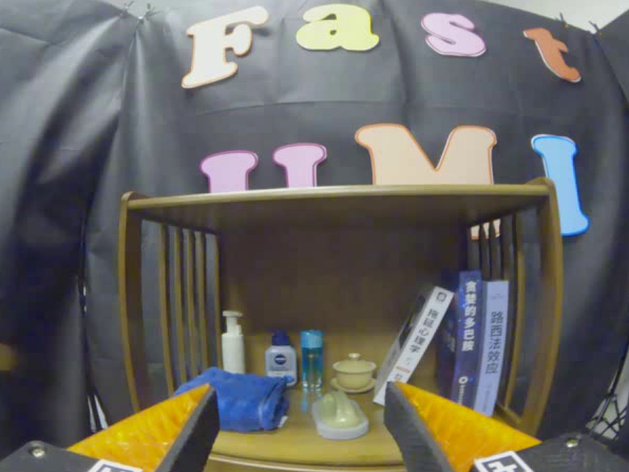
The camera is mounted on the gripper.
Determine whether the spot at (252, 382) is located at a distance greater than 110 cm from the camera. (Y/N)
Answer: N
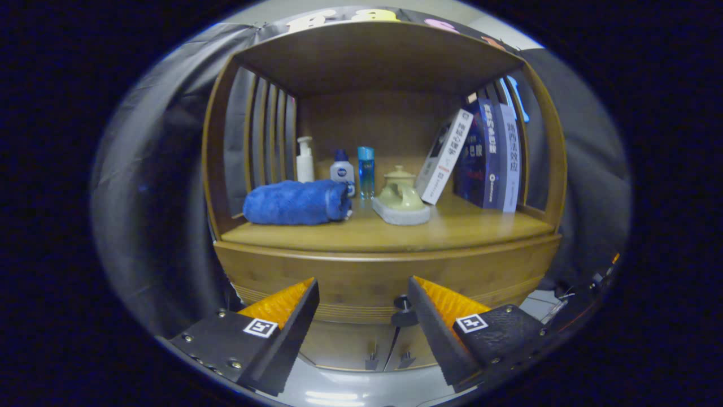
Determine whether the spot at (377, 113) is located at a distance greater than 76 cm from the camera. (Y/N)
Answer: N
